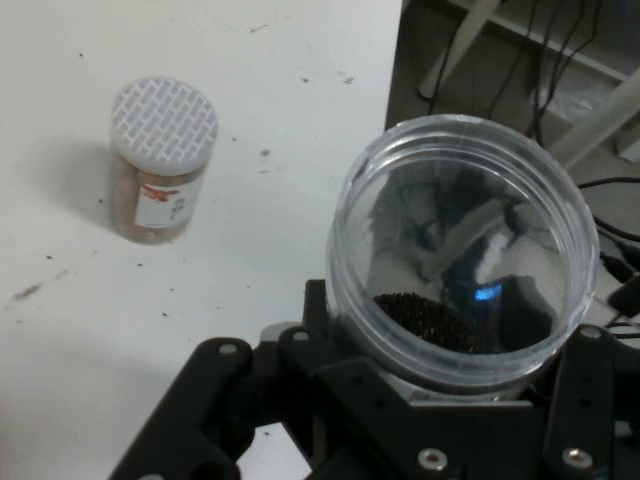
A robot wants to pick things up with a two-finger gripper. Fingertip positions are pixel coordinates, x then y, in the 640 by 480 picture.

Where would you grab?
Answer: [[93, 131], [226, 159]]

